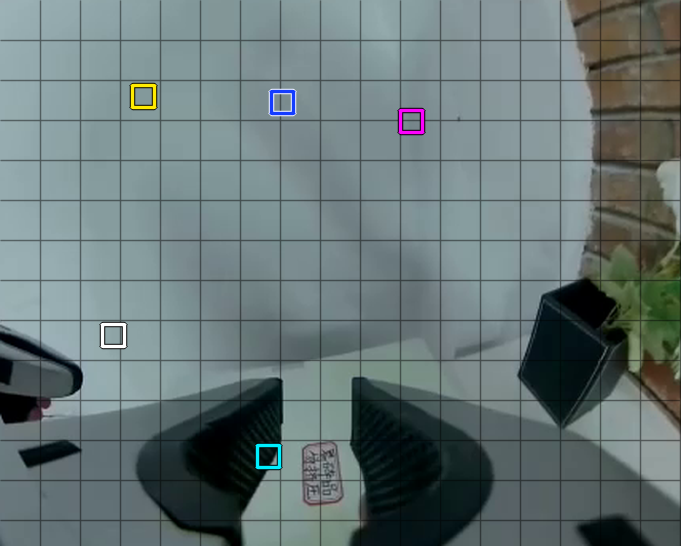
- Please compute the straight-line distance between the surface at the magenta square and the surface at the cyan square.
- 430 millimetres or so.
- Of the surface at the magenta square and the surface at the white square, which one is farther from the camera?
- The surface at the white square is more distant.
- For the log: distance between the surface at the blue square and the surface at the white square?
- About 659 millimetres.
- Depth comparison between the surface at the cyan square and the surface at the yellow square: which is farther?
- It would be the surface at the yellow square.
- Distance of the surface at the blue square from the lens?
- Close to 321 millimetres.
